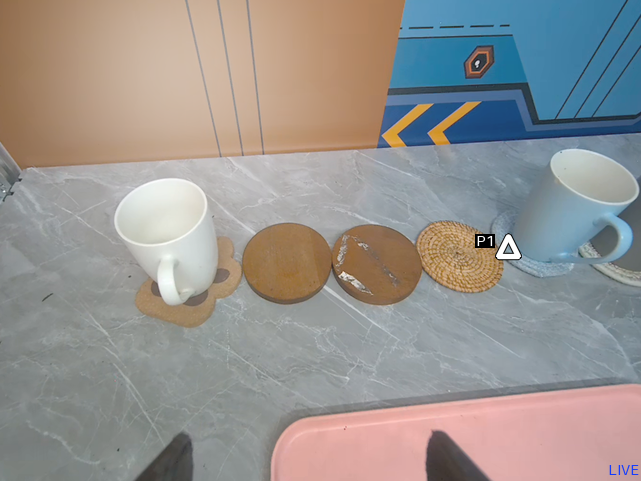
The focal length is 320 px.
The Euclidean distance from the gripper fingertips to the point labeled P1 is 41.9 centimetres.
